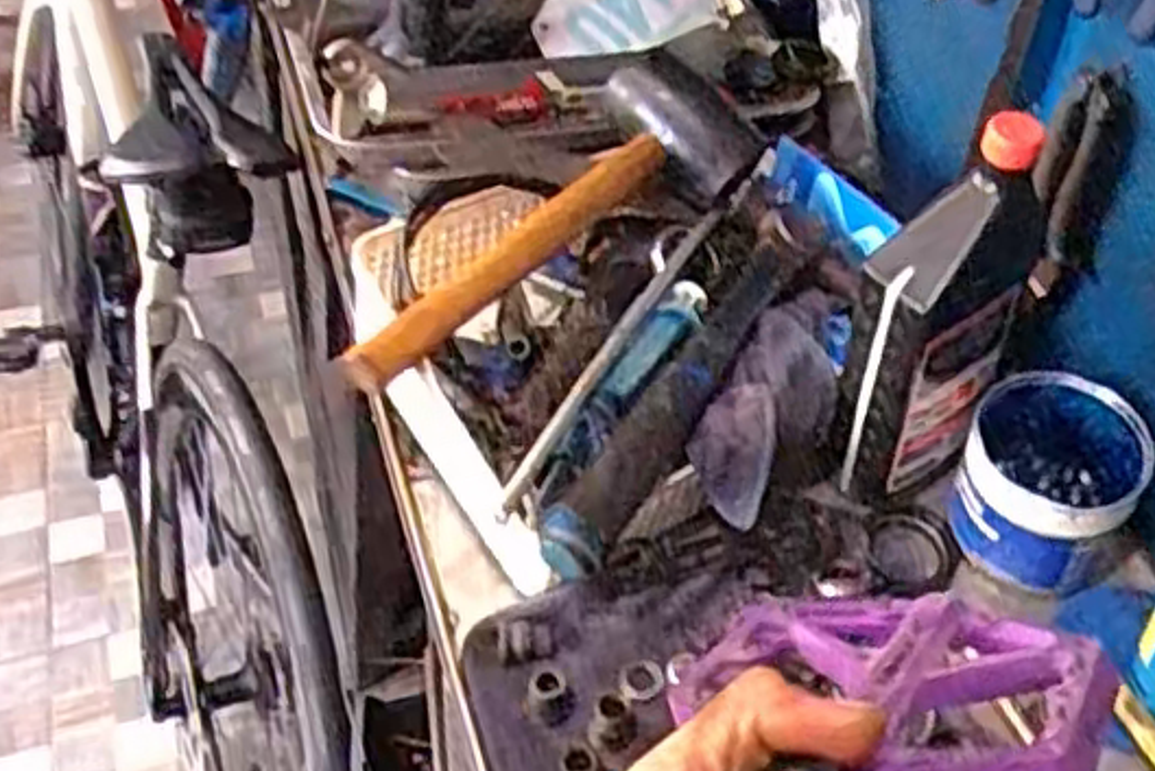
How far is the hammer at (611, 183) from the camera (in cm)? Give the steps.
Opposite edges: (675, 58), (366, 393)
True span across the line of sight: about 29.1 cm
Apparent span = sqrt((675 - 366)^2 + (393 - 58)^2) = 456 px
Focal length: about 1250 px
Distance = focal length * true span / apparent span = 1250 * 29.1 / 456 = 79.8 cm
